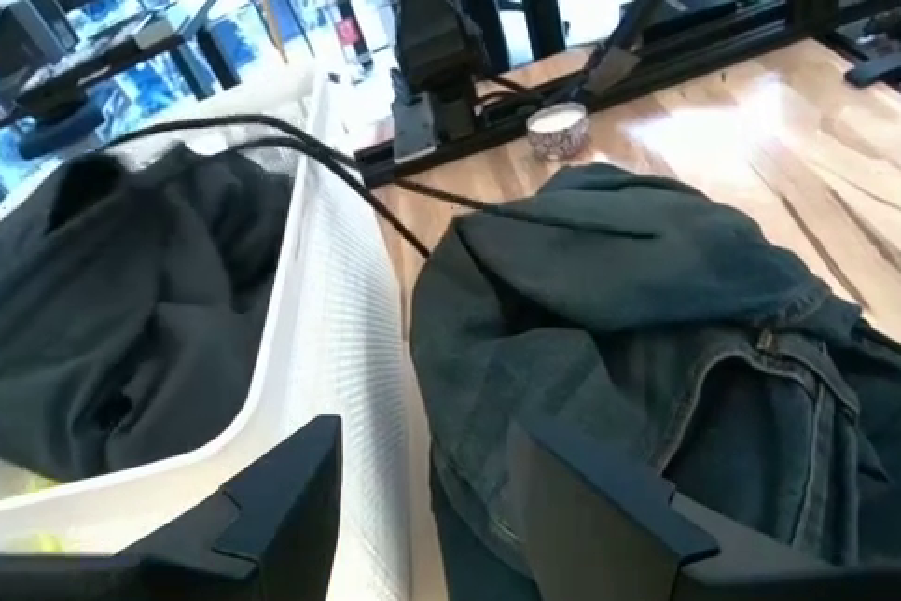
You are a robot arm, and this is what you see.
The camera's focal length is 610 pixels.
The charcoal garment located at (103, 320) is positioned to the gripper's left.
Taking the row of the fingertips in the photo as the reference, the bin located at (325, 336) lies above it.
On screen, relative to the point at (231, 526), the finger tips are higher.
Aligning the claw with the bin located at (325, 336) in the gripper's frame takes 33 millimeters to the left and 48 millimeters down.
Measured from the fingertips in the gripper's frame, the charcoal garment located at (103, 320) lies 171 millimeters to the left, 55 millimeters down and 247 millimeters forward.
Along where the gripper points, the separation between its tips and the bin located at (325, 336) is 196 millimeters.
